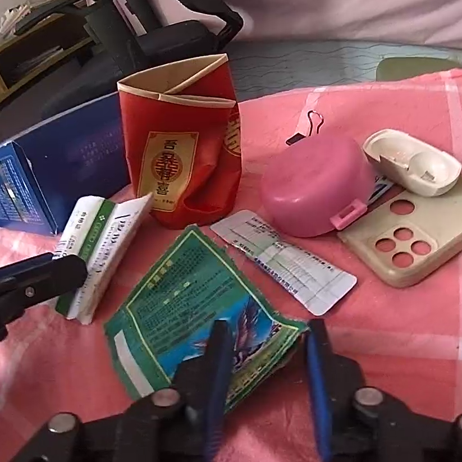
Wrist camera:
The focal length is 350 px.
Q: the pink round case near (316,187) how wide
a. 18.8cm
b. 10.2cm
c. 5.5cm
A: c.
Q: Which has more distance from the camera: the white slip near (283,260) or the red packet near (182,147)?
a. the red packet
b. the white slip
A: a.
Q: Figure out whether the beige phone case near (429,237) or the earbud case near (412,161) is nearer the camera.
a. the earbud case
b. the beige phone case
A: b.
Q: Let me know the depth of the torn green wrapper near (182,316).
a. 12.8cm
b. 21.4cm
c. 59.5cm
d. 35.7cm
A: a.
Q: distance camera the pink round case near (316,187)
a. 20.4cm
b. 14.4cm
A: b.
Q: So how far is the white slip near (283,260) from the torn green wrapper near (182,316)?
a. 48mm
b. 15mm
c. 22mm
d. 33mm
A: a.
